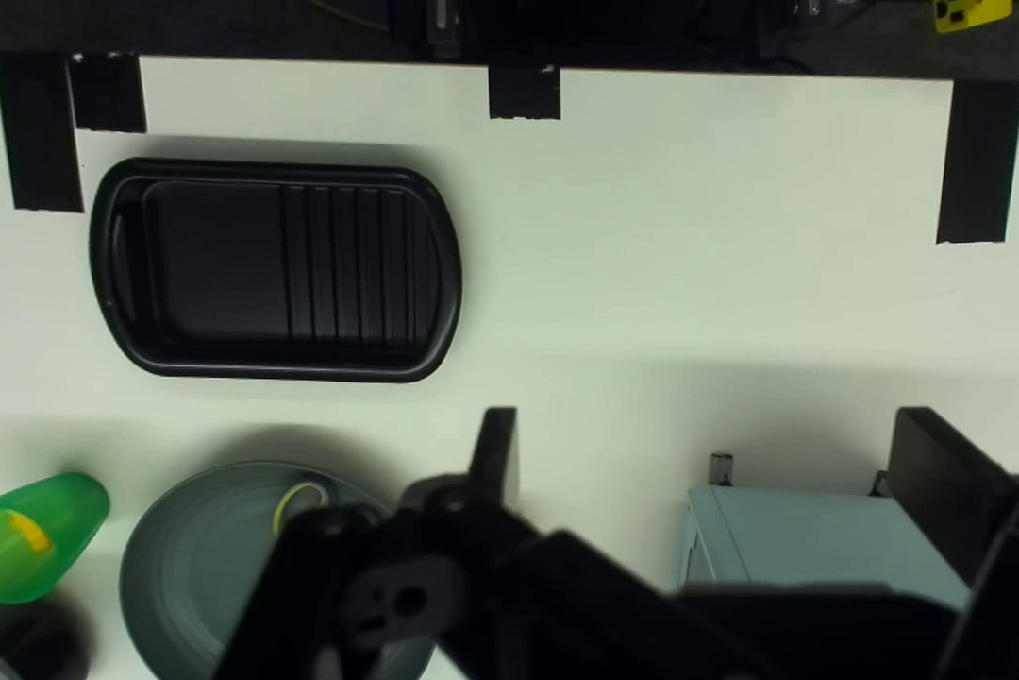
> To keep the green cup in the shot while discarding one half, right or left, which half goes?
right
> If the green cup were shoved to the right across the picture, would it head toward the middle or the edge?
the middle
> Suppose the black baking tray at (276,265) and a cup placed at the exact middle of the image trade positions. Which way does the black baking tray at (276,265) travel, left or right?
right
